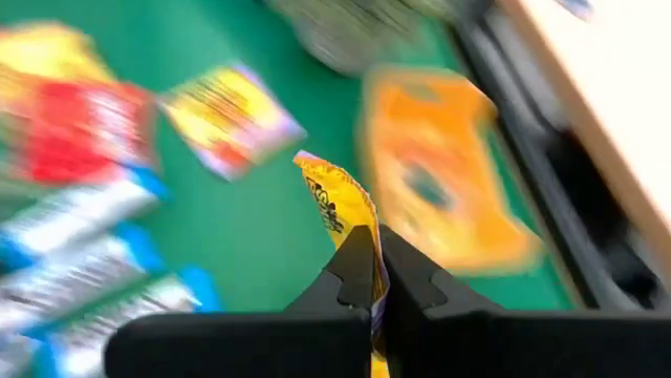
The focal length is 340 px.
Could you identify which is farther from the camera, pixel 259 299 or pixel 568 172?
pixel 568 172

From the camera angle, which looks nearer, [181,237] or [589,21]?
[181,237]

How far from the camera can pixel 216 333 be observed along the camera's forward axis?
35mm

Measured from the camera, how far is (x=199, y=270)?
0.763 ft

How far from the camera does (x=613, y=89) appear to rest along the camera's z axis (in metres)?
0.409

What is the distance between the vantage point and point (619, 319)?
0.036 meters

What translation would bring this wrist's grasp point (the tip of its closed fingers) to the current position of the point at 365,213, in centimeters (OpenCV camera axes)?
(-0.1, -1.1, -0.5)

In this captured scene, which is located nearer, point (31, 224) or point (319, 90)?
point (31, 224)

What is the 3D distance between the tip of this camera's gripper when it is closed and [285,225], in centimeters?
16.1

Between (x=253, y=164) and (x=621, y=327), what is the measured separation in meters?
0.261

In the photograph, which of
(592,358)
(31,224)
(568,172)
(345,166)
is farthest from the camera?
(568,172)

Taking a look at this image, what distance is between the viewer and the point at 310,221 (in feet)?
0.881

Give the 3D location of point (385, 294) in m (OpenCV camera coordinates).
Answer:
(0.012, 0.026, 0.083)

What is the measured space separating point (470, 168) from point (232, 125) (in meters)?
0.209

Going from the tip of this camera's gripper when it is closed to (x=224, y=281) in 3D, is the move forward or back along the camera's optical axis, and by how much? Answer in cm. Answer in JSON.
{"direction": "forward", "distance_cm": 12.5}

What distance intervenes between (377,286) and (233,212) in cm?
19.1

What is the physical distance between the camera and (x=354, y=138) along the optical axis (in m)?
0.314

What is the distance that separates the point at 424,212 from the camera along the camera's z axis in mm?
290

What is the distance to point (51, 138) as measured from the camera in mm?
234

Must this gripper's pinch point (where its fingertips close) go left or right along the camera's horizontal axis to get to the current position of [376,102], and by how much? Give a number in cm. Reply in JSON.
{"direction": "right", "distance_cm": 2.2}

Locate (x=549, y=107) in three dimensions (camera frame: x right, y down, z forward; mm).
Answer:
(256, -96, 403)

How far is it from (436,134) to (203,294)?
0.242 metres

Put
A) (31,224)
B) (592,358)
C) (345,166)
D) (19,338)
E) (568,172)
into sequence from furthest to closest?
1. (568,172)
2. (345,166)
3. (31,224)
4. (19,338)
5. (592,358)

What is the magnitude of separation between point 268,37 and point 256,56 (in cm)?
3.0

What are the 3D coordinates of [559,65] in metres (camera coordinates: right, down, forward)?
(0.274, -0.150, 0.413)

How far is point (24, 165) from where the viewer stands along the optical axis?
223mm

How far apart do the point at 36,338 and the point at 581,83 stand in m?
0.546
